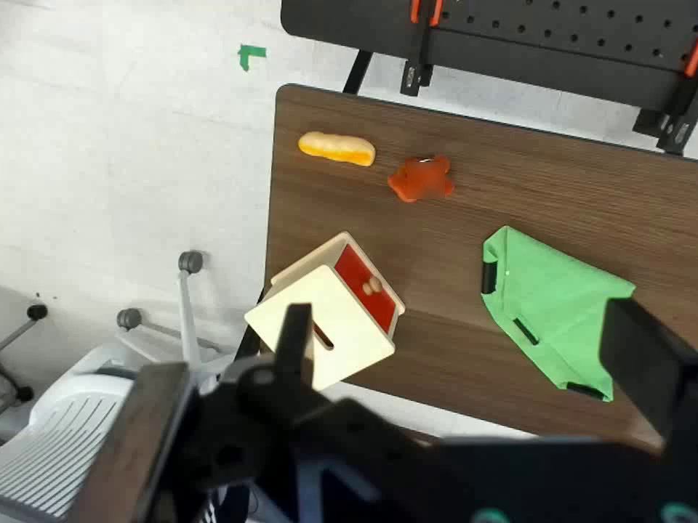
Q1. Let's figure out how wide the unmoved orange plush toy at [419, 180] is. Use m. Roughly is fine.
A1. Close to 0.05 m.

Q2. At what distance from the camera does the yellow loaf at [339, 147] appear? Use m. Roughly is fine.
A2. Estimated at 0.68 m.

Q3. Along the viewing direction, how far away is the unmoved orange plush toy at [419, 180]? Use m. Roughly is fine.
A3. Somewhere near 0.63 m.

